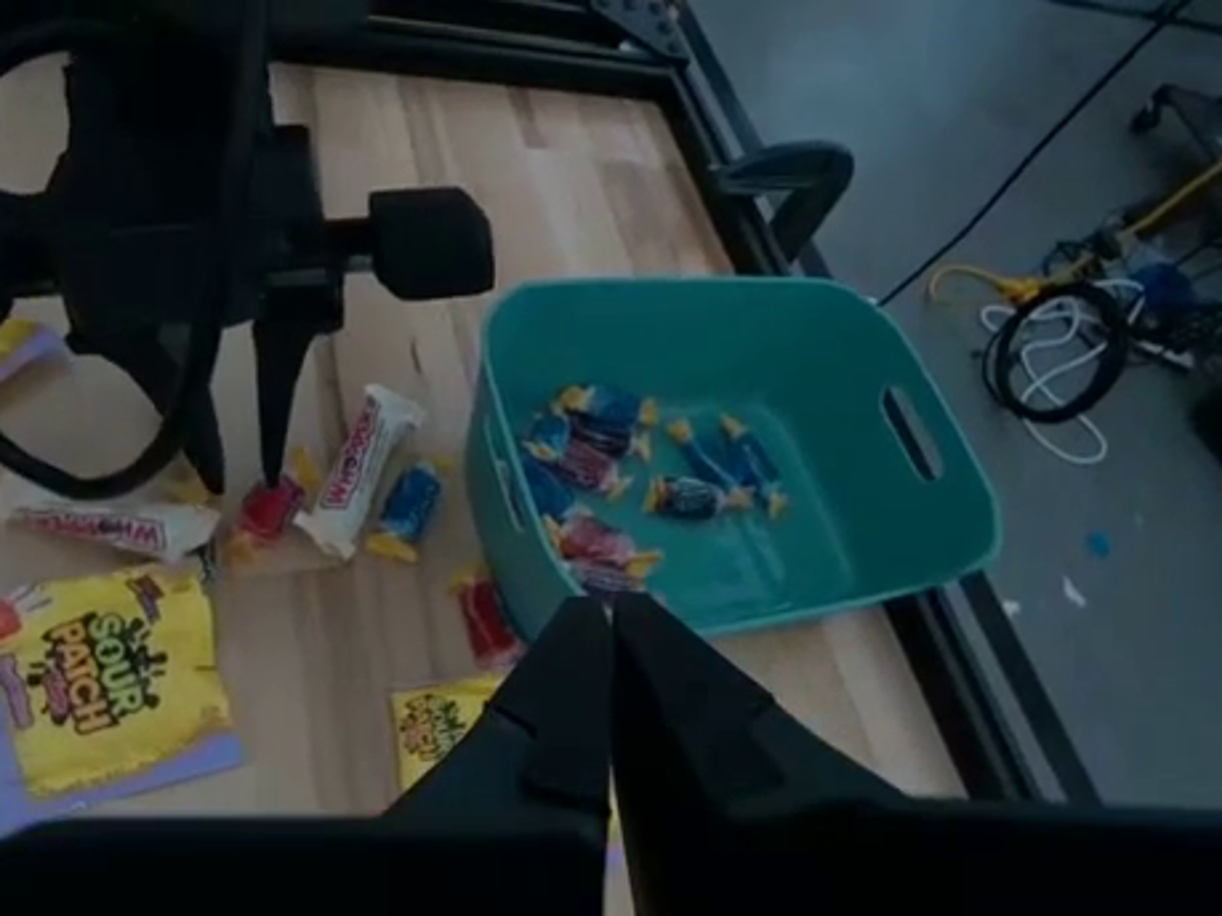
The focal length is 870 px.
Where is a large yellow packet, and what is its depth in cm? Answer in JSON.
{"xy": [78, 656], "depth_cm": 28.4}
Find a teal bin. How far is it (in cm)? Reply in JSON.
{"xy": [770, 350], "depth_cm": 41.7}
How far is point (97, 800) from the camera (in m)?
0.277
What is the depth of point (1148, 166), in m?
2.606
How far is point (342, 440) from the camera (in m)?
0.372
